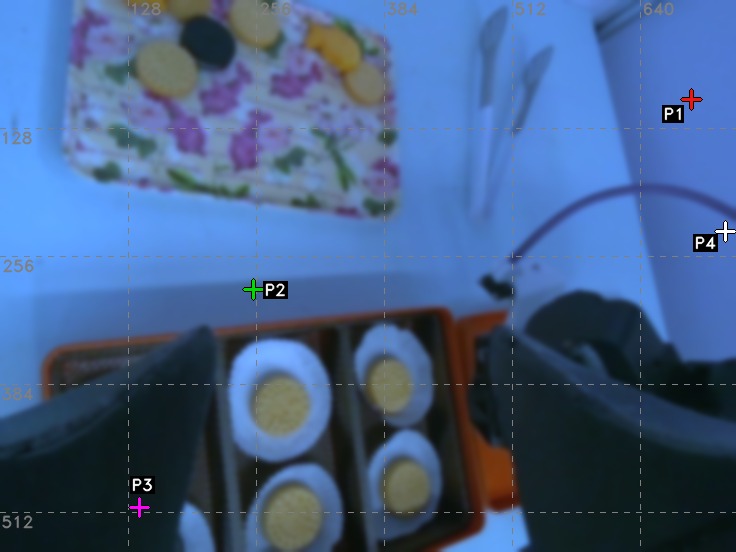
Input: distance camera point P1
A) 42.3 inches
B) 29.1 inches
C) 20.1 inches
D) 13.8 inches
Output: B)
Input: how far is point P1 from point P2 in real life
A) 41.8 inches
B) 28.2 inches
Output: B)
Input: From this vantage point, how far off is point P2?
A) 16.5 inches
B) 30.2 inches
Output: A)
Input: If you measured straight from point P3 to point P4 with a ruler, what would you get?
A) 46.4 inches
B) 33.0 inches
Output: B)
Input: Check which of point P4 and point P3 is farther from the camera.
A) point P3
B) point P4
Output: B)
